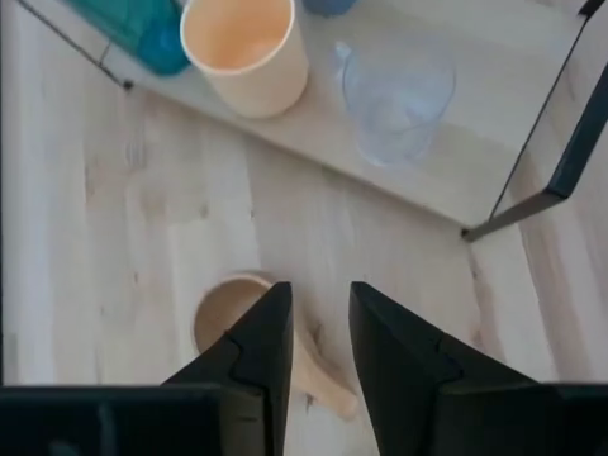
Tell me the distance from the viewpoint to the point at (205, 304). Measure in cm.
Somewhere near 33.1cm.

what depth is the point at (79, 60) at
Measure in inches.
Looks like 18.5in.

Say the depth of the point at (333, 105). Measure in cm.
I'd say 35.7cm.

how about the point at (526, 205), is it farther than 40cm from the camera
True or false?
false

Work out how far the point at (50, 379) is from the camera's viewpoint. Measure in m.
The camera is 0.401m from the point at (50, 379).

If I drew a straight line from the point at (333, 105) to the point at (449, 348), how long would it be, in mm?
About 314mm apart.

